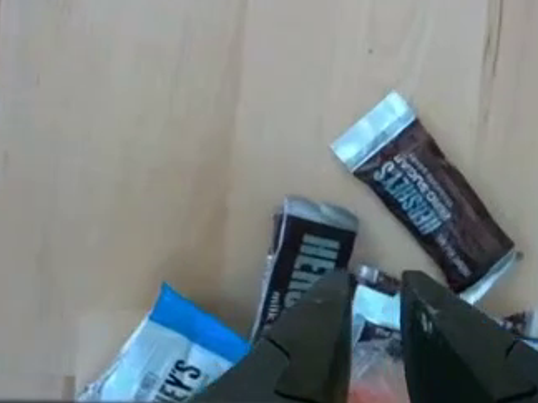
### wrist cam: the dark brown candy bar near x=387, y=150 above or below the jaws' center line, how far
0.9 cm up

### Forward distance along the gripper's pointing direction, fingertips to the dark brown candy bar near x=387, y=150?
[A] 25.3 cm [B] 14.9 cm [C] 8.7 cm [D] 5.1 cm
[C] 8.7 cm

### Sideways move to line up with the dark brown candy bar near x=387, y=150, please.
1.0 cm right

